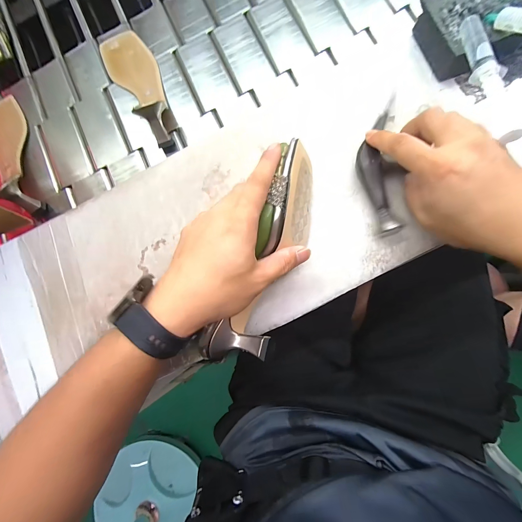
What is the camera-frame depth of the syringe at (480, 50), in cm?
24.9
